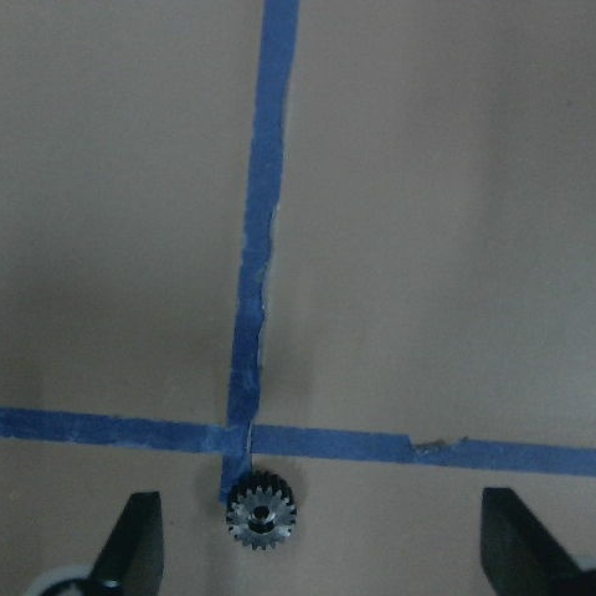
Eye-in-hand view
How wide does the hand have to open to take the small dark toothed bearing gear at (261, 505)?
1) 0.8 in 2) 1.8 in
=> 1
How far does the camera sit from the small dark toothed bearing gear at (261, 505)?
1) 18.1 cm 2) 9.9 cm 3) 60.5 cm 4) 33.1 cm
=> 1
